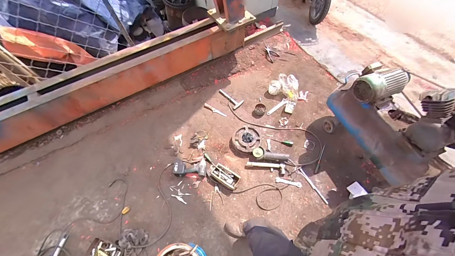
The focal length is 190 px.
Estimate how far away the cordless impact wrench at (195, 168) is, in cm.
149.3
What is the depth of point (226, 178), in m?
1.41
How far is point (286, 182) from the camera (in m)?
1.43
